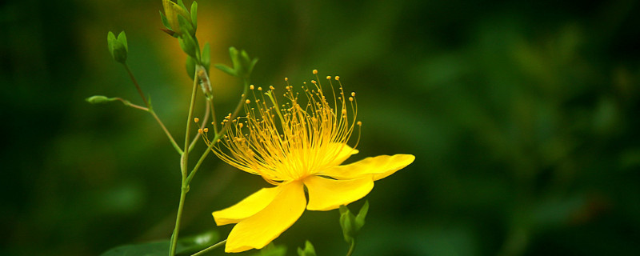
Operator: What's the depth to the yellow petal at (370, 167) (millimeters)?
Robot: The depth is 193 millimeters.
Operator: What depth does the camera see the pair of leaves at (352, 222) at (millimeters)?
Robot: Somewhere near 170 millimeters.
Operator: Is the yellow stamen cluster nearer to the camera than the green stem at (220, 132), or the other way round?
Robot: The nearer one is the green stem.
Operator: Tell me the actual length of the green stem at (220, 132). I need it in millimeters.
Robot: around 22 millimeters
